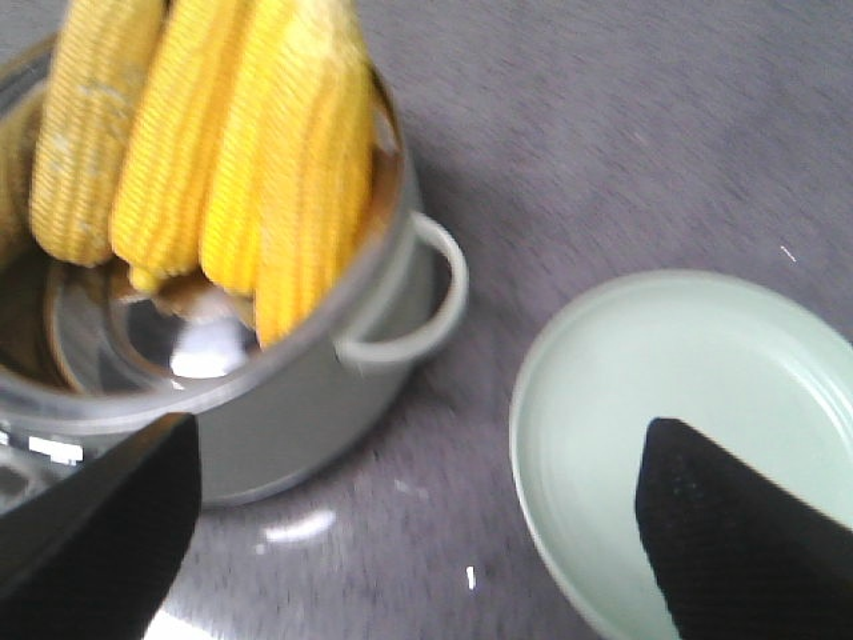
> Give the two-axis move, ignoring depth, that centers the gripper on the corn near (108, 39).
Left 147 millimetres and up 73 millimetres
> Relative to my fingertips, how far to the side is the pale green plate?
Right 162 millimetres
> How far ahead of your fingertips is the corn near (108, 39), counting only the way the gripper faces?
237 millimetres
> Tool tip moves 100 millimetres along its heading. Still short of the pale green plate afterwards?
Yes
